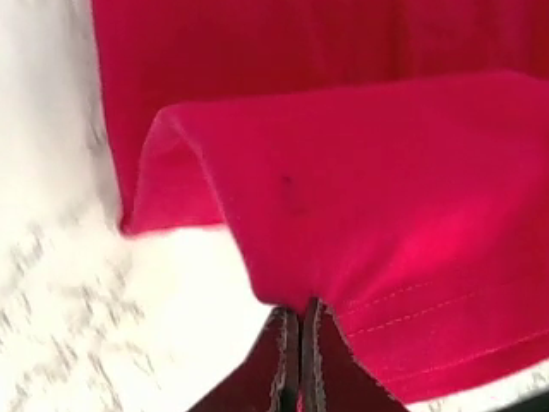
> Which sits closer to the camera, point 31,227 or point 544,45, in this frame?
Point 31,227 is closer to the camera.
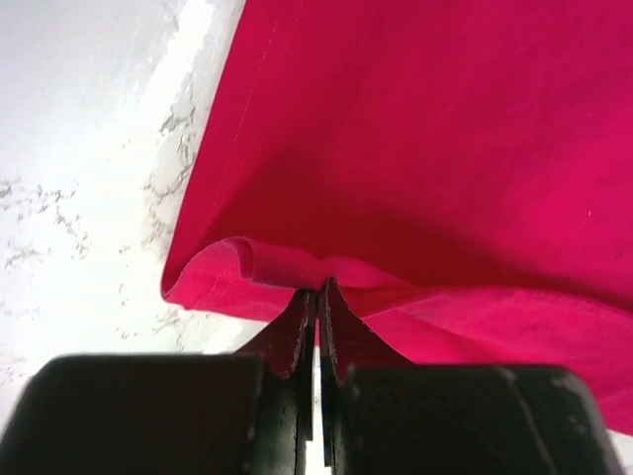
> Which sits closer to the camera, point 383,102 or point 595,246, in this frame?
Point 383,102 is closer to the camera.
